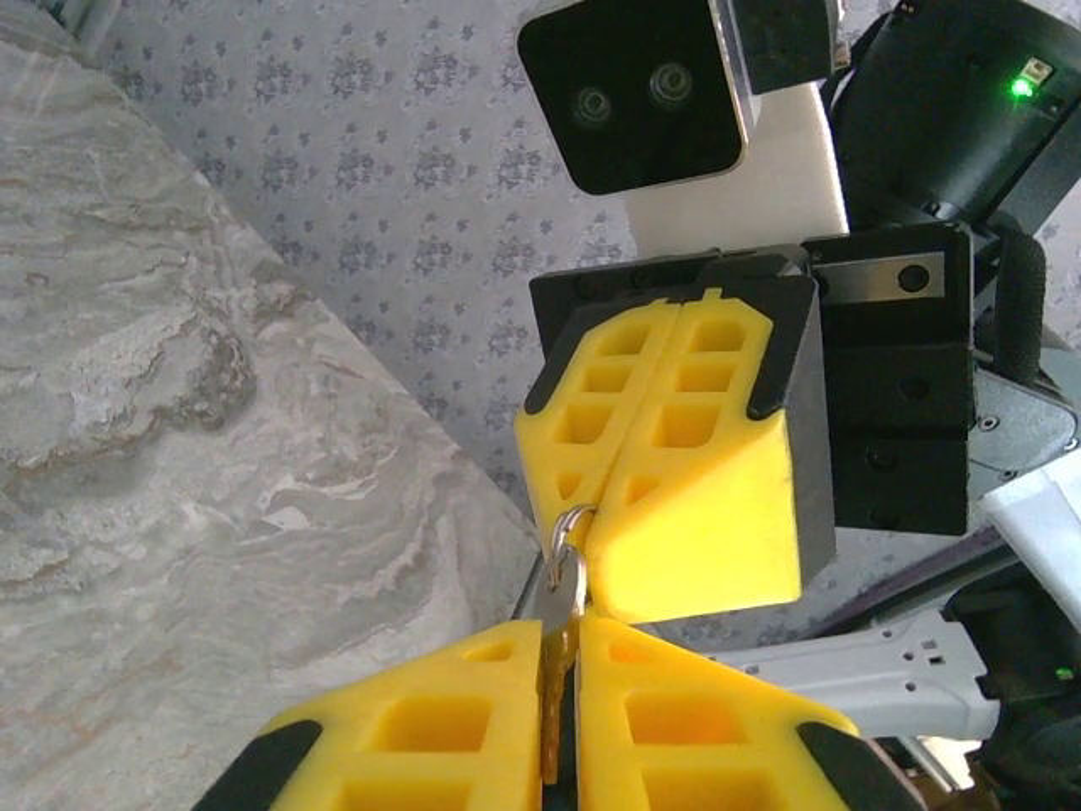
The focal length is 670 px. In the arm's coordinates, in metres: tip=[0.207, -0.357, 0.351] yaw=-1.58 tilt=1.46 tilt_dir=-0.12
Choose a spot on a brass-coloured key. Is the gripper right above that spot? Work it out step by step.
Brass-coloured key: pixel (554, 651)
Going straight down, the gripper lands: below the picture
Gap right in the picture: about -0.004 m
Gap up in the picture: about -0.003 m
Picture right, in the arm's axes = (cos(yaw), sin(yaw)) = (cos(-1.58), sin(-1.58)) = (-0.009, -1.000)
Picture up, in the arm's axes = (-sin(yaw), cos(yaw)) = (1.000, -0.009)
Move = gap right * picture right + gap up * picture up = -0.004 * (-0.009, -1.000) + (-0.003) * (1.000, -0.009) = (-0.003, 0.004) m
Target = tip + move = (0.207, -0.357) + (-0.003, 0.004) = (0.204, -0.353) m
Distance to move = sqrt((-0.003)^2 + 0.004^2) = 0.005 m
Lined up (within 0.02 m)? 0.005 < 0.02, so yes
